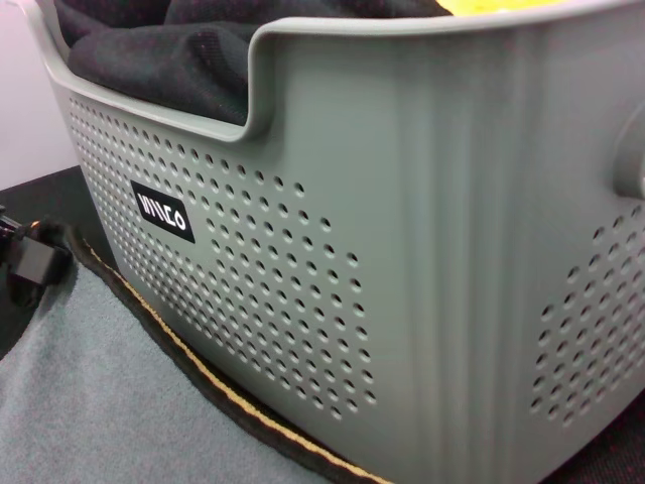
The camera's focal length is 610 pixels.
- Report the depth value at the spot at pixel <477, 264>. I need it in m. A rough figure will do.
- 0.18 m
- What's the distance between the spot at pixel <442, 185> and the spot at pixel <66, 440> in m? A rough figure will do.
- 0.24 m
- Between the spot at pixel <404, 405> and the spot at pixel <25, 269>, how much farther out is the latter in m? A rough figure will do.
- 0.18 m
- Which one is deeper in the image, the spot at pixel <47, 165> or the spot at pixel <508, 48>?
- the spot at pixel <47, 165>
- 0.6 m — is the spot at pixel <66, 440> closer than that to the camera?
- yes
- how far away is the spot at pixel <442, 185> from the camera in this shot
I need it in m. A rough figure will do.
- 0.17 m
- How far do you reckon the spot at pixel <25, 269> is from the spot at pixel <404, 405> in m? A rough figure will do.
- 0.29 m
